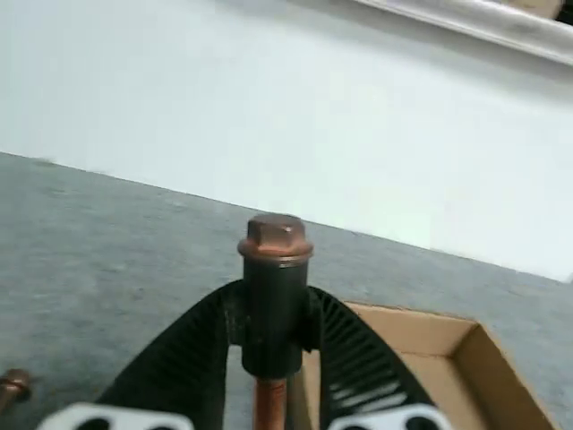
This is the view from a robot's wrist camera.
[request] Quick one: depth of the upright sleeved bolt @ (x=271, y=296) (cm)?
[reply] The camera is 11.1 cm from the upright sleeved bolt @ (x=271, y=296).
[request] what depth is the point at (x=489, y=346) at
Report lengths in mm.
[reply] Somewhere near 287 mm.
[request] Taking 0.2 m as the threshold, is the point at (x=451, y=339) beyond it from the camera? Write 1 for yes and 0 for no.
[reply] 1
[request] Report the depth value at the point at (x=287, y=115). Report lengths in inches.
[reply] Roughly 16.3 in.
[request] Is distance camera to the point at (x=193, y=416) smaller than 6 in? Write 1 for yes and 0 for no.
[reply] 1
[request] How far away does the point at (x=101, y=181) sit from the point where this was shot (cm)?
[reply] 43.2 cm, roughly.
